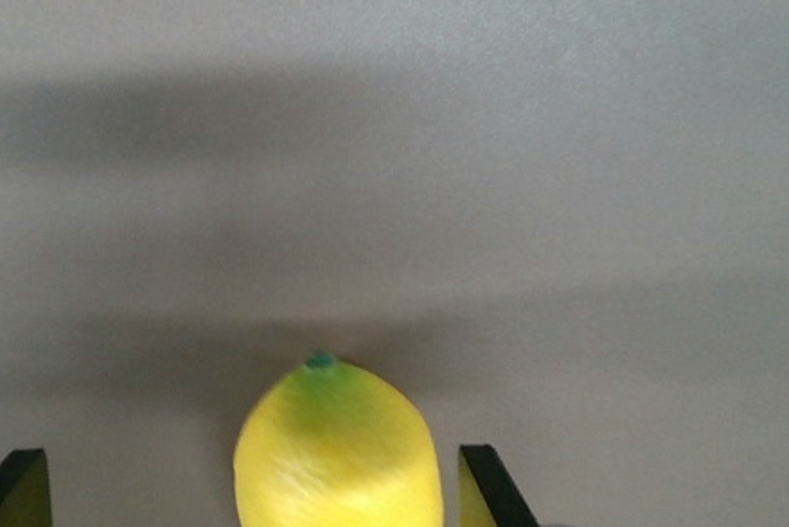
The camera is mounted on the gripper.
Is the lemon inside 1 centimeter of the manipulator's finger tips? Yes or no?
Answer:
No.
